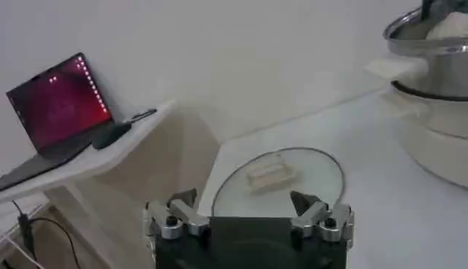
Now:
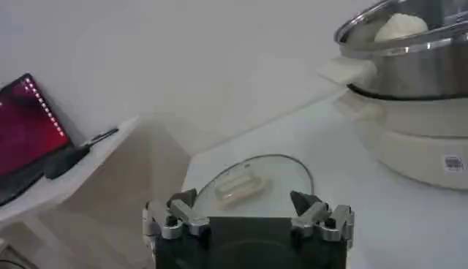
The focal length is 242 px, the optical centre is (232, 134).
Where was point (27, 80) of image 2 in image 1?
[79, 58]
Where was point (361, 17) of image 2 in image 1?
[415, 14]
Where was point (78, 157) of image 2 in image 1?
[120, 133]
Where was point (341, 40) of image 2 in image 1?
[391, 36]
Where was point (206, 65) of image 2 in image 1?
[245, 55]
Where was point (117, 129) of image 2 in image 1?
[155, 110]
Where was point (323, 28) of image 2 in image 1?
[368, 24]
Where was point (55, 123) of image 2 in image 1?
[99, 99]
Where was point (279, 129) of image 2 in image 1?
[312, 123]
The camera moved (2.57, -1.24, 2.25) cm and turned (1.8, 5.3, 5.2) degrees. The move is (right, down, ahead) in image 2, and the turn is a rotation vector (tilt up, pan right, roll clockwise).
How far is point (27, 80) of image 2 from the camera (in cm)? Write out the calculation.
Same point in image 1: (79, 58)
Lens distortion: small
Corrected for the turn = (79, 58) rotated by (-1.8, -5.3, -5.2) degrees = (41, 77)
Shift in x = 41 - 27 = 14 px
Pixels from centre = 41 - 232 = -191 px
Depth = (focal length * move right - pixels from centre * move ahead) / shift = (242 * 2.57 - (-191) * 2.25) / 14 = (621.94 - (-429.75)) / 14 = 1051.69 / 14 = 75.1 cm
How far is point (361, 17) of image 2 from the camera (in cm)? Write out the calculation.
Same point in image 1: (415, 14)
Lens distortion: small
Corrected for the turn = (415, 14) rotated by (-1.8, -5.3, -5.2) degrees = (370, 16)
Shift in x = 370 - 361 = 9 px, too small to triangulate
Depth ≈ 41.0 cm
